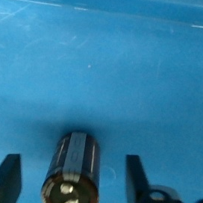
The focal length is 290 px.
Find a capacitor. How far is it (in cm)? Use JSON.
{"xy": [71, 175], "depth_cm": 14.5}
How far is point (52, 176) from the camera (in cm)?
14.7
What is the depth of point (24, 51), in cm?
17.7
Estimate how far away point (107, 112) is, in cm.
18.5
